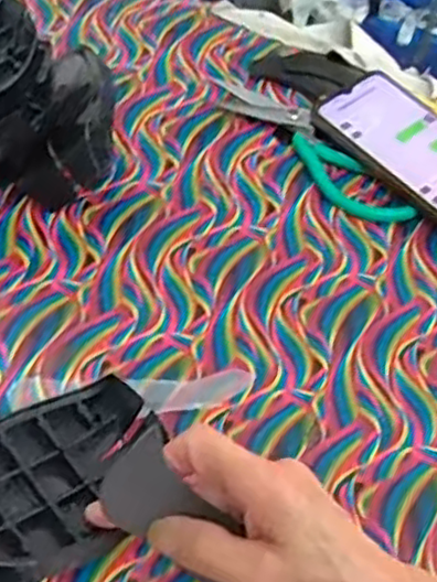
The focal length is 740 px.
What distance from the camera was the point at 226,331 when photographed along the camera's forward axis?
1.511ft

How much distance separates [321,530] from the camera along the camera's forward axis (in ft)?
1.039

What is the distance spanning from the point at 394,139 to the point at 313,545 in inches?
12.96

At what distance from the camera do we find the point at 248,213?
20.63 inches

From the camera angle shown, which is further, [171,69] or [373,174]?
[171,69]

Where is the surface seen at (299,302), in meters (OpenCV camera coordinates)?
(0.053, 0.008, 0.481)

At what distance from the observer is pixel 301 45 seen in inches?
25.07

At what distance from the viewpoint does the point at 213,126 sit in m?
0.584

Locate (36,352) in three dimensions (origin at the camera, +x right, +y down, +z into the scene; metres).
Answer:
(-0.108, 0.037, 0.458)

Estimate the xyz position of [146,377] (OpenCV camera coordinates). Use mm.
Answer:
(-42, 51, 443)

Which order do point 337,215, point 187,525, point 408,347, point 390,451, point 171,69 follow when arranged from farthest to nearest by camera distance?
point 171,69
point 337,215
point 408,347
point 390,451
point 187,525

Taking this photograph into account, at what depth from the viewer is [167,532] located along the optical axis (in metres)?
0.341

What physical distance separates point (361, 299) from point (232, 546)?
212mm

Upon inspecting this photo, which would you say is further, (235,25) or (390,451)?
(235,25)

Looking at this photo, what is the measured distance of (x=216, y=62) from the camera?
24.68 inches

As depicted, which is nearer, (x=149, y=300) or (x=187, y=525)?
(x=187, y=525)

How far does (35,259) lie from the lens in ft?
1.626

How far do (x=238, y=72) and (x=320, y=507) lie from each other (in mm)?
398

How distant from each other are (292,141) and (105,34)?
7.63 inches

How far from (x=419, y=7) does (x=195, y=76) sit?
132.2 centimetres

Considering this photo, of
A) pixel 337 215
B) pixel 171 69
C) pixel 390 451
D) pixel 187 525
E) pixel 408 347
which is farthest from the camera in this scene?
pixel 171 69

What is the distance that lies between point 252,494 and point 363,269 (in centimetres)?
22.0

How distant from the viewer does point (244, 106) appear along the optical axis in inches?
22.99
